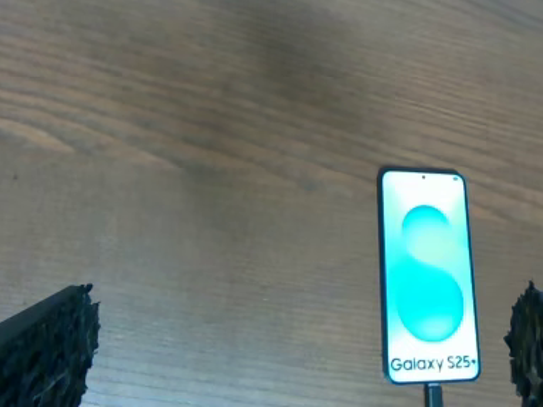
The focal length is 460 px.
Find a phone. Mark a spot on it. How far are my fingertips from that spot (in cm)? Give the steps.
Where the fingertips would meet: at (303, 314), depth: about 9.5 cm
Phone: at (428, 313), depth: about 34.6 cm
Forward = object depth - fingertip depth = 34.6 - 9.5 = 25.1 cm
Right of the fingertips: about 9.1 cm
Down from the fingertips: about 8.8 cm
Total distance = sqrt(forward^2 + right^2 + down^2) = sqrt(25.1^2 + 9.1^2 + 8.8^2) = 28.1 cm
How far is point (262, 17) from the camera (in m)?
0.389
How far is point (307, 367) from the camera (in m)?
0.322
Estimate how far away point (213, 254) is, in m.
0.328
